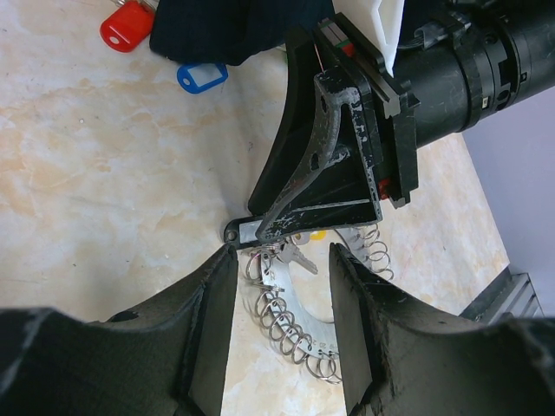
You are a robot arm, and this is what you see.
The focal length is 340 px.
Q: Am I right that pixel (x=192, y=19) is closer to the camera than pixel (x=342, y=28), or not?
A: no
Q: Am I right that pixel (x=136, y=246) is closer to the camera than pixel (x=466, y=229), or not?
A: yes
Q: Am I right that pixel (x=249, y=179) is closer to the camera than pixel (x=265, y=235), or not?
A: no
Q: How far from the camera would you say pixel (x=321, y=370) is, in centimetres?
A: 25.5
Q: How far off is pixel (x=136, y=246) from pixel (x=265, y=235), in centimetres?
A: 7.6
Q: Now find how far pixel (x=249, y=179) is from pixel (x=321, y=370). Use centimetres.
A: 15.5
